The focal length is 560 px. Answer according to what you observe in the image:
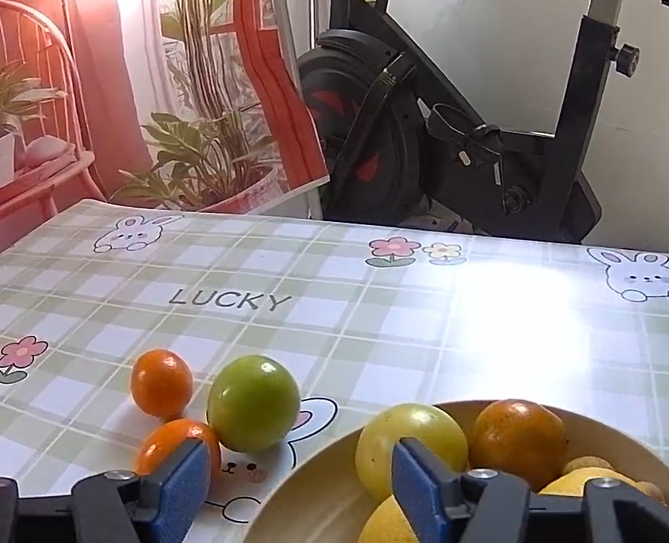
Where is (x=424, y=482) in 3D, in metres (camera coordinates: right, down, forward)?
(0.018, 0.040, 0.102)

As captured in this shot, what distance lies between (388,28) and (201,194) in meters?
0.52

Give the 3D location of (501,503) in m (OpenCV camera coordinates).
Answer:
(0.028, 0.037, 0.083)

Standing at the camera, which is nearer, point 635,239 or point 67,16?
point 67,16

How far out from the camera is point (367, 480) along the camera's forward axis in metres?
0.22

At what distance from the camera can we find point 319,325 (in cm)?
36.5

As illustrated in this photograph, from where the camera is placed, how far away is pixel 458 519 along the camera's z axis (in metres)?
0.09

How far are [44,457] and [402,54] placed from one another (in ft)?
3.37

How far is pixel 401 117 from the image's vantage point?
1148 millimetres

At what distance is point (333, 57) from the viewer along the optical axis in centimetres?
119.9

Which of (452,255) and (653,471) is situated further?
(452,255)

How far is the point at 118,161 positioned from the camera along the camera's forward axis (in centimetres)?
100.2

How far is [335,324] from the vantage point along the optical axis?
366 millimetres

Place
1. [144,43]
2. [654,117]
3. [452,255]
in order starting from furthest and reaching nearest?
[654,117]
[144,43]
[452,255]

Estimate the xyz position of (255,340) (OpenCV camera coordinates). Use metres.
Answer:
(-0.051, 0.044, 0.357)

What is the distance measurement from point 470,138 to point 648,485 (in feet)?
2.33

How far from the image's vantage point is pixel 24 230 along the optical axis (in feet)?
2.90

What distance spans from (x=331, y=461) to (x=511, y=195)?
892 millimetres

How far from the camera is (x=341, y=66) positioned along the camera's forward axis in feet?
3.92

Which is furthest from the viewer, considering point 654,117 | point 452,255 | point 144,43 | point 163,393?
point 654,117

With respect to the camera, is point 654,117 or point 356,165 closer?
point 654,117

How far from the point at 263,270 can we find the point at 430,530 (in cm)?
35.3

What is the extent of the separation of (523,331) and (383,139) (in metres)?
0.93
